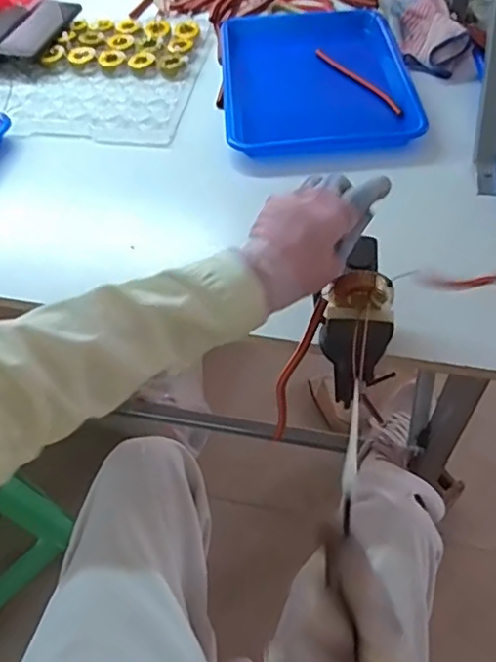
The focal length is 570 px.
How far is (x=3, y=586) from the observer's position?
101.0 cm

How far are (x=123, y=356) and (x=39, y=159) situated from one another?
0.466 metres

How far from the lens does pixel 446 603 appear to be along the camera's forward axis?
116.4 centimetres

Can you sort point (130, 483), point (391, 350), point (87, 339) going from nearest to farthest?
point (87, 339) < point (391, 350) < point (130, 483)

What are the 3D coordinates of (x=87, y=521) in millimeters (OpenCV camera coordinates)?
(-182, 216, 662)

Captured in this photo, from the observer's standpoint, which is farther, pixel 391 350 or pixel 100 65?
pixel 100 65

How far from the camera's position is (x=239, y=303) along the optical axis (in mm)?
408

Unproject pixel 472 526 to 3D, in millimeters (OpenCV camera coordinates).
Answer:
(477, 414, 1201)

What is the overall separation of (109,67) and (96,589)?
69.0 centimetres

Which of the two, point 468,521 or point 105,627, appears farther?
point 468,521

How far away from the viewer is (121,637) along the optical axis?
0.556m

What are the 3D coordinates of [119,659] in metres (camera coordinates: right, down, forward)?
(-0.119, 0.307, 0.546)

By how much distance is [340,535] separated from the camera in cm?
34.8

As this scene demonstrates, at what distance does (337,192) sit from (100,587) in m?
0.455

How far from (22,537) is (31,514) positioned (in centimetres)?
4.2

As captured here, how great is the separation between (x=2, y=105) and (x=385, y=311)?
614 mm

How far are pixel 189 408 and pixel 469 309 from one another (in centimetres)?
74.2

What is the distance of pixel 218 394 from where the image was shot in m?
1.383

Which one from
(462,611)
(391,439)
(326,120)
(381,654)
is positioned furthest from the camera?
(462,611)

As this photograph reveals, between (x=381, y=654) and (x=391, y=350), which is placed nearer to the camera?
(x=381, y=654)

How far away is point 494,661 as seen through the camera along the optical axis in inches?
41.60

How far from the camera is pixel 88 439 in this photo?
1.076 metres

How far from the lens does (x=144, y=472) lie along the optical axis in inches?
26.80
